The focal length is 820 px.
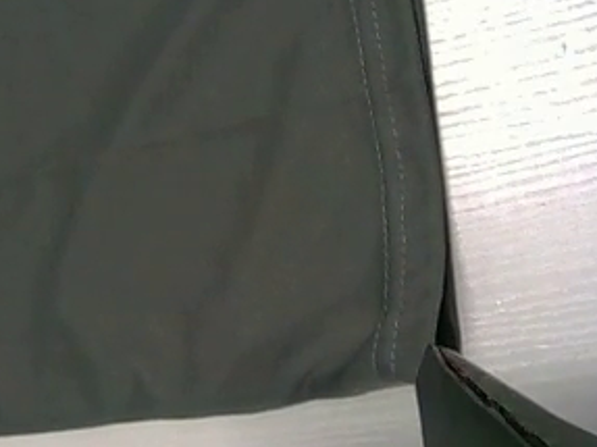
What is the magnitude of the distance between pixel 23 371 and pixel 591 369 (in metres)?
0.205

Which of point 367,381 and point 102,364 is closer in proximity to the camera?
point 367,381

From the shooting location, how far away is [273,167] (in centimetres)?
26.9

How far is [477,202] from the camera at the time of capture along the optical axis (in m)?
0.246

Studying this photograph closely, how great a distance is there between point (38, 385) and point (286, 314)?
0.359 feet

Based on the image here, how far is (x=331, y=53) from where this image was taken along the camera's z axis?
0.858 ft

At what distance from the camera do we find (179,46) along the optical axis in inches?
11.07

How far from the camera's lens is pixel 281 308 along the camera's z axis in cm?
26.9

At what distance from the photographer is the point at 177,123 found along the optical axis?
0.282m

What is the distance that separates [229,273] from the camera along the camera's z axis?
276mm

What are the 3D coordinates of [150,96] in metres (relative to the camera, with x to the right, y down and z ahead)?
(-0.052, -0.044, 0.286)

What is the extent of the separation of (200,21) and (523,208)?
122mm

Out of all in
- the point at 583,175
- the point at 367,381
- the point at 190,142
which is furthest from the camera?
the point at 190,142

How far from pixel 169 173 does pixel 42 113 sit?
0.060 metres

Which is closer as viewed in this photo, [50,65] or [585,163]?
[585,163]

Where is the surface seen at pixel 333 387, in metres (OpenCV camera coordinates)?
(0.011, 0.053, 0.263)

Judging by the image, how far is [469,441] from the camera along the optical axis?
121mm

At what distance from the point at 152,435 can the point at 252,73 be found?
0.435 feet

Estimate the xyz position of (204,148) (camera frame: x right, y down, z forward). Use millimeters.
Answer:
(-32, -25, 278)

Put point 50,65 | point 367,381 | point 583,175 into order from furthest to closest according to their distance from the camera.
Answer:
point 50,65 > point 367,381 > point 583,175

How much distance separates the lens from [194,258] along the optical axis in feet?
0.922

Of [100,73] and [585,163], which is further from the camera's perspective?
[100,73]

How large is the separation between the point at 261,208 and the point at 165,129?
0.046 meters
